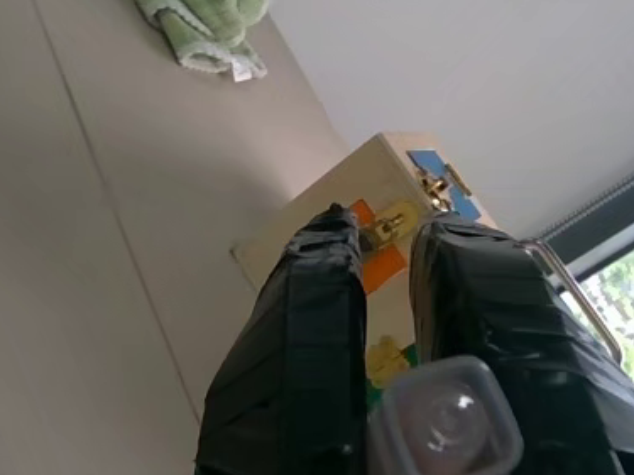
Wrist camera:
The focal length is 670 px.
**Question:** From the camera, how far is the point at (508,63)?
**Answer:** 866 mm

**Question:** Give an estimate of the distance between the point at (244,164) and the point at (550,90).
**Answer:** 550 mm

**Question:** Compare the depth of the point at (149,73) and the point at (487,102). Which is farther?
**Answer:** The point at (487,102)

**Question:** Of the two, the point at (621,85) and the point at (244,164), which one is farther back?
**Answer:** The point at (621,85)

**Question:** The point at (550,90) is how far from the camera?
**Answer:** 882 mm

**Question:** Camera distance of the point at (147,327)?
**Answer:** 329 mm

